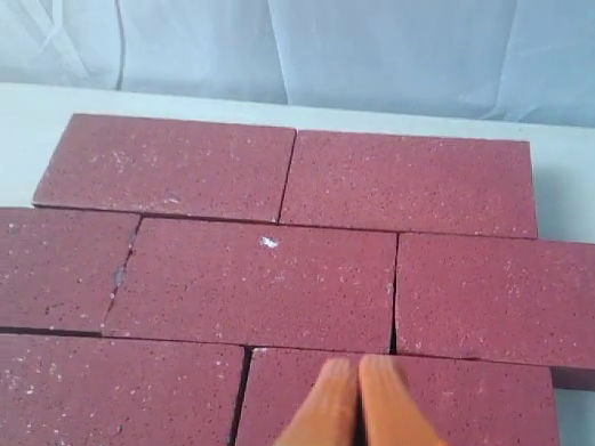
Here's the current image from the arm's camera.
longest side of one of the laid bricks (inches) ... 9.3
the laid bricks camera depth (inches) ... 19.3
